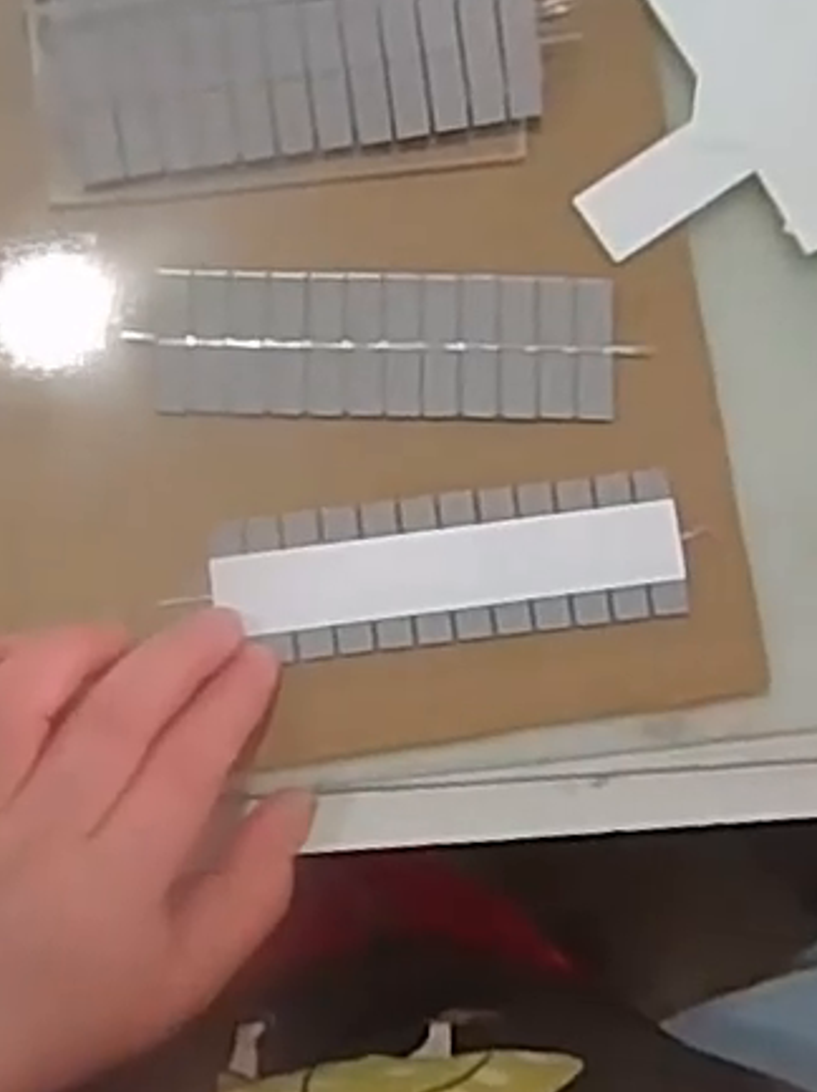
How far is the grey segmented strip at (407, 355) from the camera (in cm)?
38.9
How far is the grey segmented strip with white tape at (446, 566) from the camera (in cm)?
38.3
